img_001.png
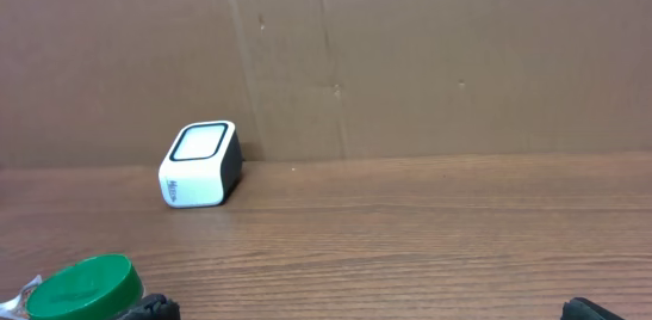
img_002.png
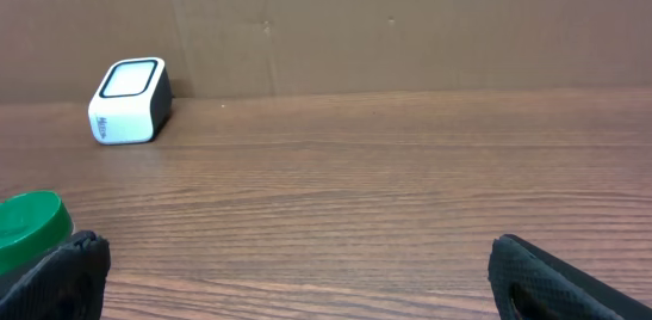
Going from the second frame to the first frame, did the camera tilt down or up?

up

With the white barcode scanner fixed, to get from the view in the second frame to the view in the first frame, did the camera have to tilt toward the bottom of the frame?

no

